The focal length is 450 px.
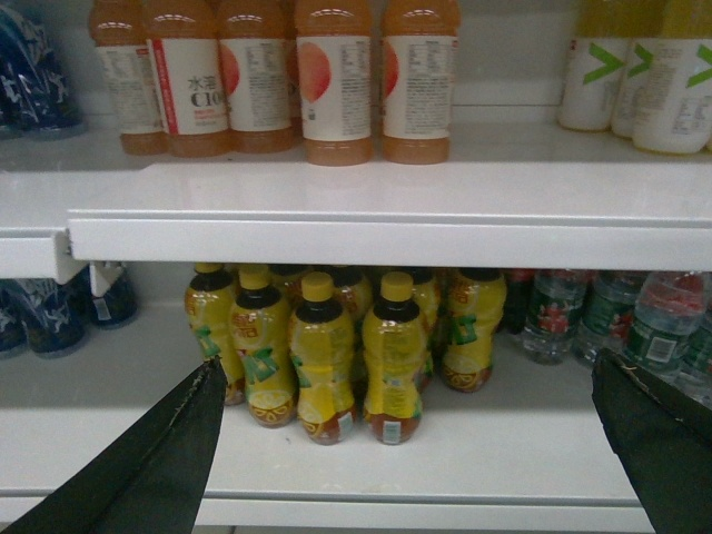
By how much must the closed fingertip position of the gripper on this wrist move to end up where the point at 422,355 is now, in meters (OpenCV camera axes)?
(0.048, 0.056, 0.352)

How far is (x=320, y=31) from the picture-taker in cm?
35.7

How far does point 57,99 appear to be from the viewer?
21.60 inches

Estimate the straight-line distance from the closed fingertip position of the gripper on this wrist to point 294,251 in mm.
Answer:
225

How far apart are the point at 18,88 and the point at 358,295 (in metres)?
0.475

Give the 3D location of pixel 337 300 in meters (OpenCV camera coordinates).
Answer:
(-0.028, 0.023, 0.453)

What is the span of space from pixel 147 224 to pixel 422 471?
0.374m

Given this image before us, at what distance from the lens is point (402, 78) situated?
14.88 inches

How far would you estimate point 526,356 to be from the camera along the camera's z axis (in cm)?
64.2

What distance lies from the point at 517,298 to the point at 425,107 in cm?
35.0

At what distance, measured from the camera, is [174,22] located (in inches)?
15.49

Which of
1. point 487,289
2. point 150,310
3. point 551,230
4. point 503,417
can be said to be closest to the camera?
point 551,230

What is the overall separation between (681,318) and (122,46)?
646mm

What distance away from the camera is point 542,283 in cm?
57.8

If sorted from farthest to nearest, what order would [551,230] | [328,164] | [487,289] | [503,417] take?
1. [503,417]
2. [487,289]
3. [328,164]
4. [551,230]

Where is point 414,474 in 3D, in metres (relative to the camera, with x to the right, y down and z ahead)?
(0.053, 0.214, 0.484)

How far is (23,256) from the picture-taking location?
0.316m

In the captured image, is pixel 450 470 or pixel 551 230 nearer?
pixel 551 230

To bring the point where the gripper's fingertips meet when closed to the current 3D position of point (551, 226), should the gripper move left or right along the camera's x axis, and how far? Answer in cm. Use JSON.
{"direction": "right", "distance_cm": 11.6}

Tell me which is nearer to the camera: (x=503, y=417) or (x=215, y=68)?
(x=215, y=68)

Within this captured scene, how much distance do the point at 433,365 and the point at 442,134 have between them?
330 millimetres

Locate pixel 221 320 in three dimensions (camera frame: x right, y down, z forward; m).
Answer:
(-0.159, 0.048, 0.495)

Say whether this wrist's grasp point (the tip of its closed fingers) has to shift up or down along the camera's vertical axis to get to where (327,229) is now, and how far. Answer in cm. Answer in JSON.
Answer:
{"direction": "up", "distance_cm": 5.5}

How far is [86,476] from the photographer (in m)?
0.066

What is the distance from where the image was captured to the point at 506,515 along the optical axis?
461 mm

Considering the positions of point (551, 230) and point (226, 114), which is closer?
point (551, 230)

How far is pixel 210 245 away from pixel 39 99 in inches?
16.19
